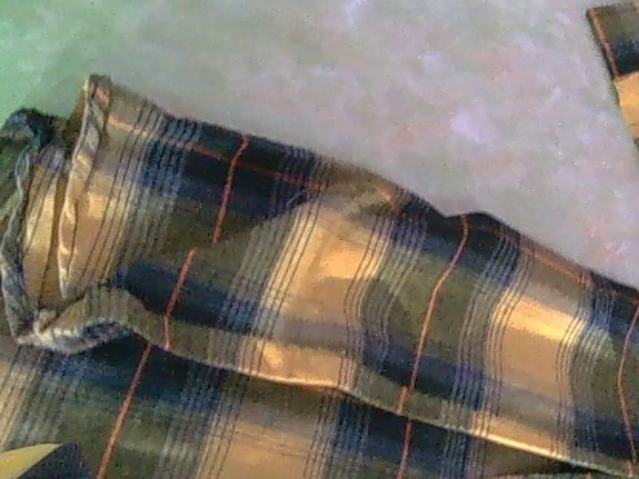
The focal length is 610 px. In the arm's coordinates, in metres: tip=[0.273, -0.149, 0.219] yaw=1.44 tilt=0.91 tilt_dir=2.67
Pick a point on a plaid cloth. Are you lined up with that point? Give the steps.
Plaid cloth: at (345, 402)
Going straight down, the gripper lands at: (205, 447)
Offset right in the picture ≈ 0.065 m
Offset up in the picture ≈ 0.023 m
Picture right, in the arm's axes = (cos(yaw), sin(yaw)) = (cos(1.44), sin(1.44)) = (0.130, 0.991)
Picture up, in the arm's axes = (-sin(yaw), cos(yaw)) = (-0.991, 0.130)
Move = offset right × picture right + offset up × picture up = 0.065 × (0.130, 0.991) + 0.023 × (-0.991, 0.130) = (-0.014, 0.067) m
Goal = tip + move = (0.273, -0.149) + (-0.014, 0.067) = (0.259, -0.082) m
Distance to move = √((-0.014)² + 0.067²) = 0.068 m
Lined up (within 0.02 m)? 0.068 ≥ 0.02, so no
